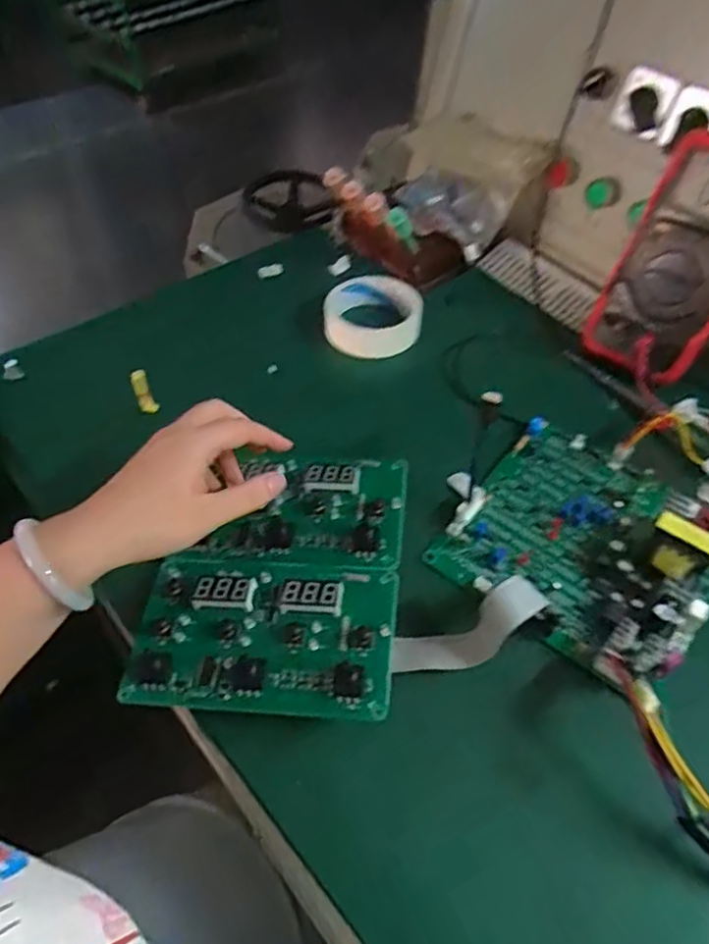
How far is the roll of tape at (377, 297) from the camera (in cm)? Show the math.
Edges: (323, 316), (423, 316)
Real size ≈ 10.0 cm
Apparent size = 423 − 323 = 100 px
Focal length ≈ 640 px
Distance from the camera = focal length × real size ÷ apparent size = 640 × 10.0 ÷ 100 = 64.0 cm
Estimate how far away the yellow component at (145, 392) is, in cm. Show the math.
Edges: (134, 370), (152, 414)
Real size ≈ 4.3 cm
Apparent size = √((152 − 134)² + (414 − 370)²) = 48 px
Distance from the camera = focal length × real size ÷ apparent size = 640 × 4.3 ÷ 48 = 57.3 cm
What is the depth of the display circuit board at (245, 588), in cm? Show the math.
Edges: (141, 616), (397, 615)
Real size ≈ 17.6 cm
Apparent size = √((397 − 141)² + (616 − 615)²) = 256 px
Distance from the camera = focal length × real size ÷ apparent size = 640 × 17.6 ÷ 256 = 44.0 cm
